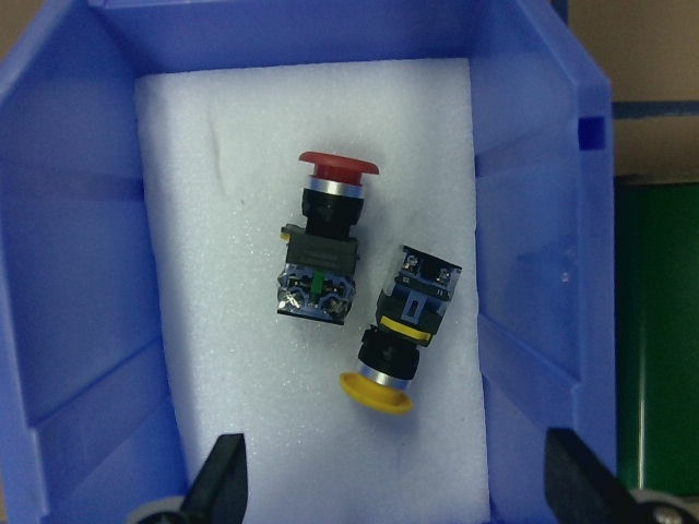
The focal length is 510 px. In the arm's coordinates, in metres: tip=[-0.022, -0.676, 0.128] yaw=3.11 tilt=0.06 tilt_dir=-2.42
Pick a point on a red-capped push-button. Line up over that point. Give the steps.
Red-capped push-button: pixel (322, 246)
Spot straight below the gripper: (371, 371)
Error right in the picture ≈ -0.022 m
Error up in the picture ≈ 0.060 m
Picture right, in the arm's axes = (cos(yaw), sin(yaw)) = (cos(3.11), sin(3.11)) = (-1.000, 0.032)
Picture up, in the arm's axes = (-sin(yaw), cos(yaw)) = (-0.032, -1.000)
Move = error right · picture right + error up · picture up = -0.022 · (-1.000, 0.032) + 0.060 · (-0.032, -1.000) = (0.020, -0.061) m
New position = tip + move = (-0.022, -0.676) + (0.020, -0.061) = (-0.002, -0.737) m
Length of the move = √(0.020² + (-0.061)²) = 0.064 m
Lined up before moving (within 0.02 m)? 0.064 ≥ 0.02, so no
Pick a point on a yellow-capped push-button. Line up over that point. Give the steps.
Yellow-capped push-button: pixel (401, 329)
Spot straight below the gripper: (371, 371)
Error right in the picture ≈ 0.013 m
Error up in the picture ≈ 0.021 m
Picture right, in the arm's axes = (cos(yaw), sin(yaw)) = (cos(3.11), sin(3.11)) = (-1.000, 0.032)
Picture up, in the arm's axes = (-sin(yaw), cos(yaw)) = (-0.032, -1.000)
Move = error right · picture right + error up · picture up = 0.013 · (-1.000, 0.032) + 0.021 · (-0.032, -1.000) = (-0.014, -0.021) m
New position = tip + move = (-0.022, -0.676) + (-0.014, -0.021) = (-0.036, -0.697) m
Length of the move = √((-0.014)² + (-0.021)²) = 0.025 m
Lined up before moving (within 0.02 m)? 0.025 ≥ 0.02, so no
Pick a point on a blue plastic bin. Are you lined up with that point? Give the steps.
Blue plastic bin: pixel (75, 273)
Spot straight below the gripper: (371, 371)
Error right in the picture ≈ -0.118 m
Error up in the picture ≈ 0.053 m
Picture right, in the arm's axes = (cos(yaw), sin(yaw)) = (cos(3.11), sin(3.11)) = (-1.000, 0.032)
Picture up, in the arm's axes = (-sin(yaw), cos(yaw)) = (-0.032, -1.000)
Move = error right · picture right + error up · picture up = -0.118 · (-1.000, 0.032) + 0.053 · (-0.032, -1.000) = (0.116, -0.057) m
New position = tip + move = (-0.022, -0.676) + (0.116, -0.057) = (0.094, -0.733) m
Length of the move = √(0.116² + (-0.057)²) = 0.129 m
Lined up (within 0.02 m)? 0.129 ≥ 0.02, so no
